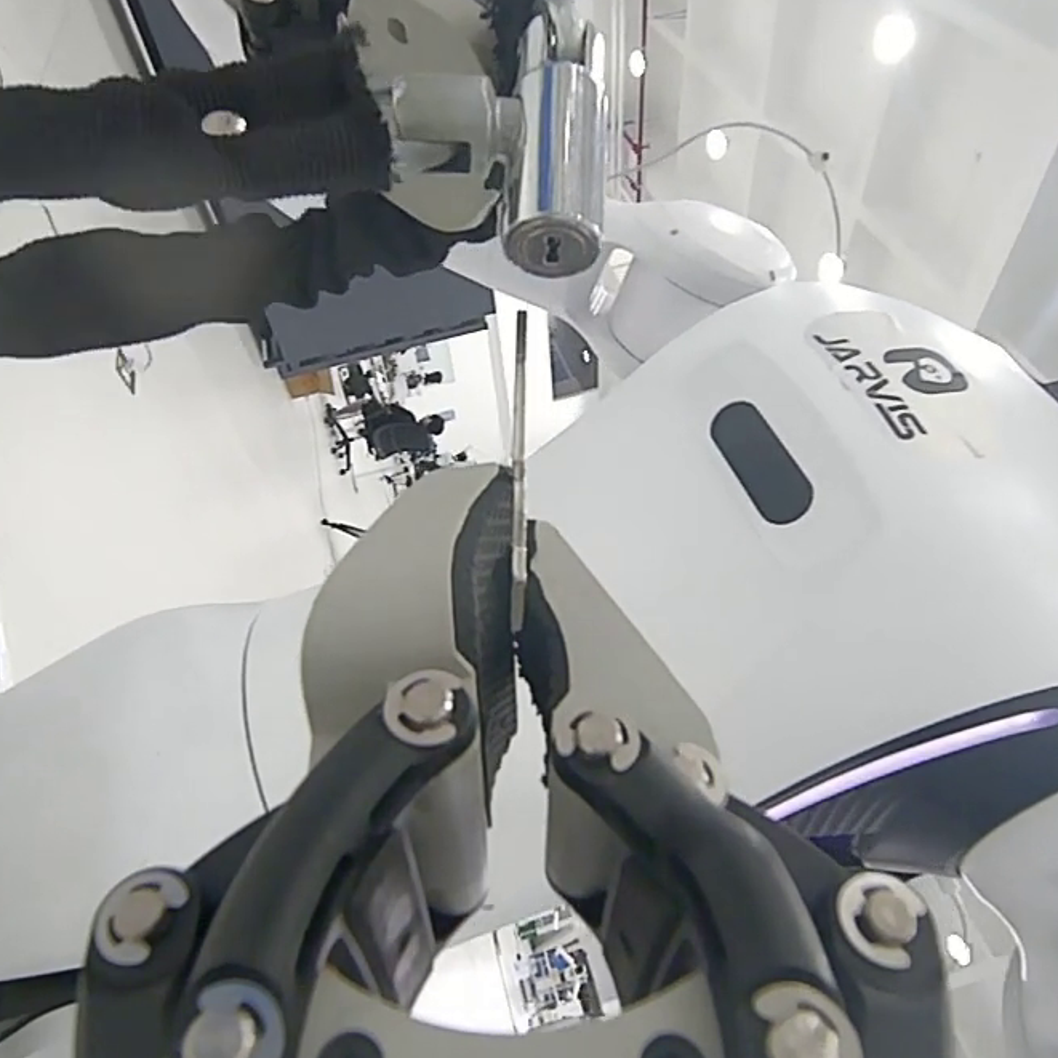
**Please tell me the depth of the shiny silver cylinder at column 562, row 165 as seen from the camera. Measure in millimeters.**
125

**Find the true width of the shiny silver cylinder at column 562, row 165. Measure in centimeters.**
1.4

